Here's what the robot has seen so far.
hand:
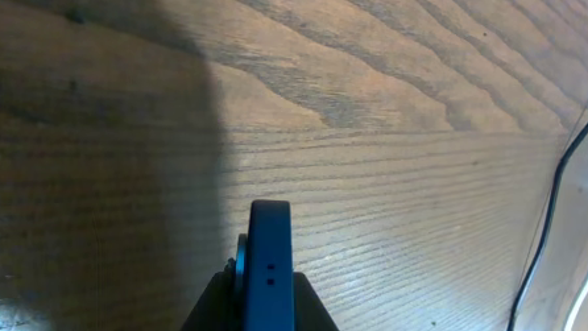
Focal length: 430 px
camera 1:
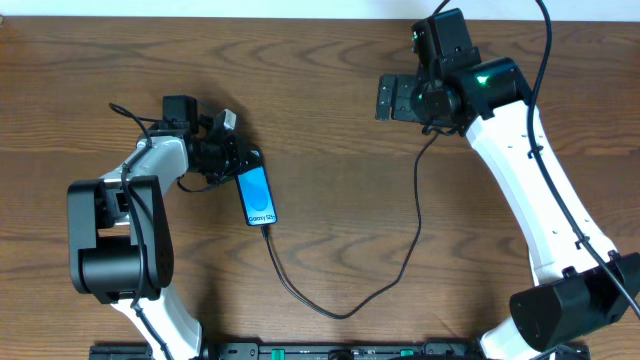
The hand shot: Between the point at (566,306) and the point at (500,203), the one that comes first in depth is the point at (500,203).
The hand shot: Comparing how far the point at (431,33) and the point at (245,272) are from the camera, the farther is the point at (431,33).
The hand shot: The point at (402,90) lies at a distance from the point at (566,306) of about 55.0 cm.
